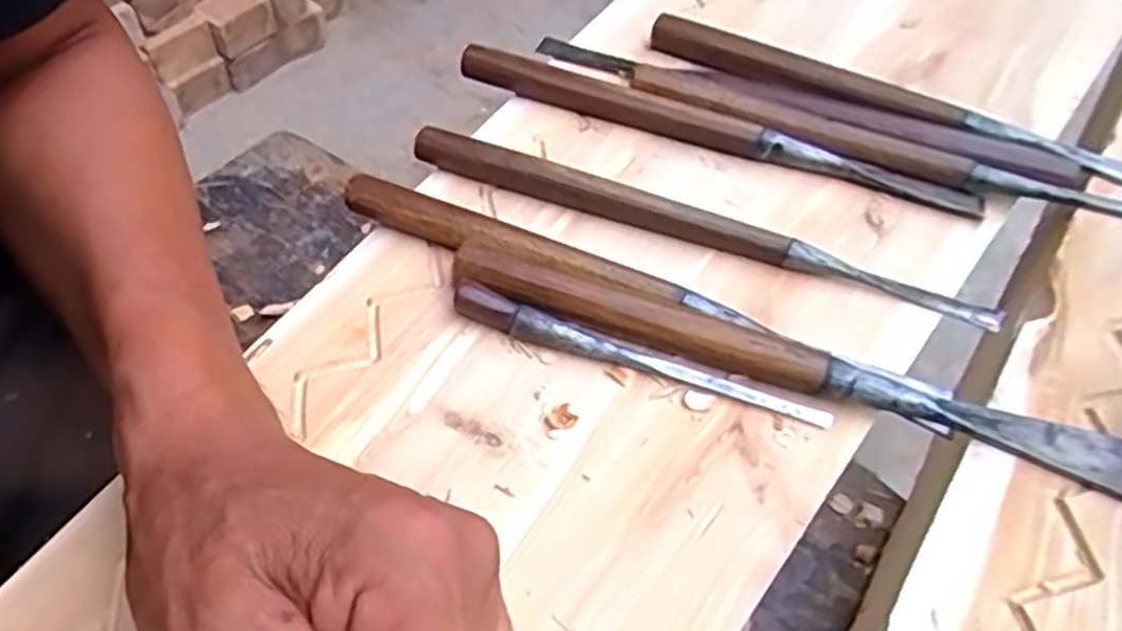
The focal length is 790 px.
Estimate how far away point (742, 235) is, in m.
0.334
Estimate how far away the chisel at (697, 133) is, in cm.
38.5
